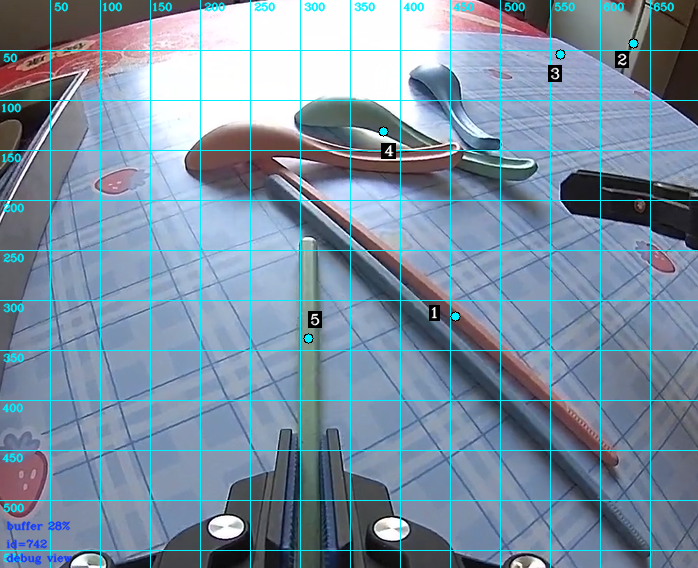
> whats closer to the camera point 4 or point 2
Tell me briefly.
Point 4 is closest.
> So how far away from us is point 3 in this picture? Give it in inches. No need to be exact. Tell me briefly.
Approximately 20 inches.
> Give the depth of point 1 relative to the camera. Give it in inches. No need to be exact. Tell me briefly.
About 7 inches.
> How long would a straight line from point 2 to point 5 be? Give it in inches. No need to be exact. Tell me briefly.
Roughly 75 inches in a straight line.
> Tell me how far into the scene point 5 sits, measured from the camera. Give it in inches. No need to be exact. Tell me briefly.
Depth: 6 inches.
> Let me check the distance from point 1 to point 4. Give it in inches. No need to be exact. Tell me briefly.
roughly 5 inches
